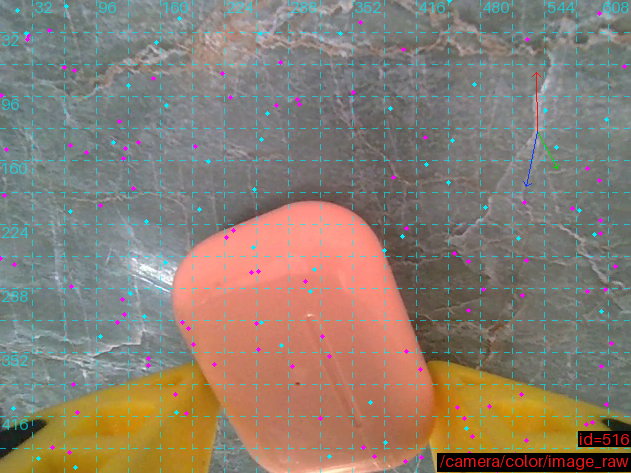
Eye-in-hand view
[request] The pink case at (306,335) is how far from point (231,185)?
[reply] 3.6 cm
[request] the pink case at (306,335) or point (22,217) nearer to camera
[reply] The pink case at (306,335)
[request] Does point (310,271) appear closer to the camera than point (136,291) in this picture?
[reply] Yep
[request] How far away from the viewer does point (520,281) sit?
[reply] 8.3 cm
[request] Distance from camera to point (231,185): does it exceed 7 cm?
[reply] Yep
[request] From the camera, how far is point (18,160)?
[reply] 8.9 cm
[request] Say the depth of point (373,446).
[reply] 8.0 cm
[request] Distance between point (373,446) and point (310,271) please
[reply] 4.1 cm
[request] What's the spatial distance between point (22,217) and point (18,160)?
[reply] 1.4 cm
